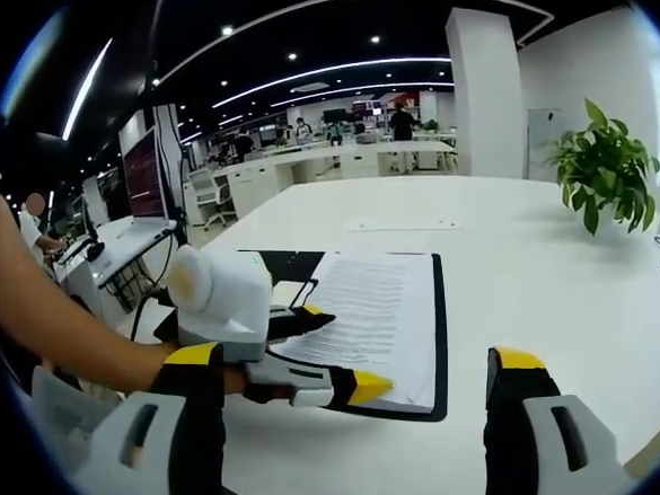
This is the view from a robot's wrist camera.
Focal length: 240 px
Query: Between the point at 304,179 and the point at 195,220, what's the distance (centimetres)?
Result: 174.8 centimetres.
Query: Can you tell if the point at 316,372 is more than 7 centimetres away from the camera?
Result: Yes.
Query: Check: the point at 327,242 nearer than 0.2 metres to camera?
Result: No.
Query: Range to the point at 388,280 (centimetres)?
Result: 37.2 centimetres.
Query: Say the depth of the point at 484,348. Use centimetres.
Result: 22.4 centimetres.
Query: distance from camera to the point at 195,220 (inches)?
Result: 124.6 inches.
